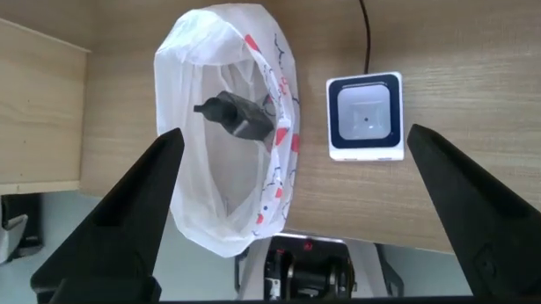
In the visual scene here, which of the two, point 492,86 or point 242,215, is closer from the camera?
point 492,86

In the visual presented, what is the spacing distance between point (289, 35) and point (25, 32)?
1.641ft

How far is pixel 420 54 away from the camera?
37.9 centimetres

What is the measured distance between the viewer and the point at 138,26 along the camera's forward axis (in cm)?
58.9

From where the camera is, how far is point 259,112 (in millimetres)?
444

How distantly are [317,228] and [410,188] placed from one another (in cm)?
13.8

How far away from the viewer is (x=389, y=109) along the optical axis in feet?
1.135

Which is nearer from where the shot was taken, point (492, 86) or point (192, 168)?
point (492, 86)

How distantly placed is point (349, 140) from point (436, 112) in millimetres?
123

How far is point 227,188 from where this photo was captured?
0.478 meters

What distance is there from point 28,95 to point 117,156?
203mm

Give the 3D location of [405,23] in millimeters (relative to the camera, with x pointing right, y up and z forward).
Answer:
(185, 178, 390)

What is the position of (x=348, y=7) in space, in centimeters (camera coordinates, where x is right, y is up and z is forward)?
(11.6, 21.6, 42.2)

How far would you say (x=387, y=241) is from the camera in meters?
0.379

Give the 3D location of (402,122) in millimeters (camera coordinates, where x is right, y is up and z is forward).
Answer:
(159, 36, 342)

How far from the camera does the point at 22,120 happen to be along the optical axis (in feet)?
1.805

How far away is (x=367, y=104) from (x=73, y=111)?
0.627m

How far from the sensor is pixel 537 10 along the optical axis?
33.4 cm

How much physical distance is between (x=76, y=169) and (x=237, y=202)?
1.417ft

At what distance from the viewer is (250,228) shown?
16.15 inches

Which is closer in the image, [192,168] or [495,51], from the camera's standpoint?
[495,51]
